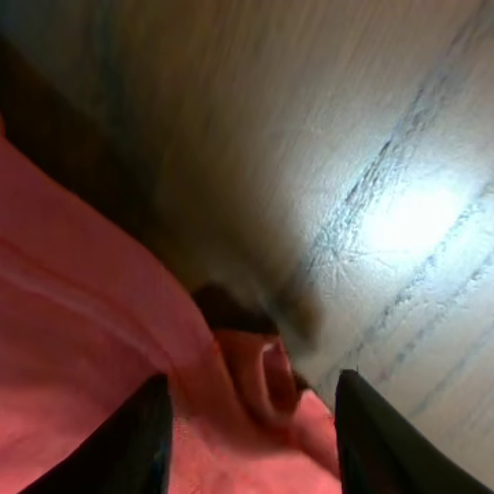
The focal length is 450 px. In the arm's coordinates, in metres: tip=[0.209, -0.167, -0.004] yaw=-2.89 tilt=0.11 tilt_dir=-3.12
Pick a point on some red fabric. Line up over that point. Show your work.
Red fabric: pixel (3, 314)
Spot straight below the gripper: (247, 390)
Gap right in the image ~ -0.046 m
Gap up in the image ~ 0.024 m
Image right, in the arm's axes = (cos(yaw), sin(yaw)) = (cos(-2.89), sin(-2.89)) = (-0.969, -0.249)
Image up, in the arm's axes = (-sin(yaw), cos(yaw)) = (0.249, -0.969)
Move = gap right * image right + gap up * image up = -0.046 * (-0.969, -0.249) + 0.024 * (0.249, -0.969) = (0.051, -0.012) m
Target = tip + move = (0.209, -0.167) + (0.051, -0.012) = (0.260, -0.179) m
Length of the move = sqrt(0.051**2 + (-0.012)**2) = 0.052 m
Lined up before the move (within 0.02 m)? 0.052 >= 0.02, so no
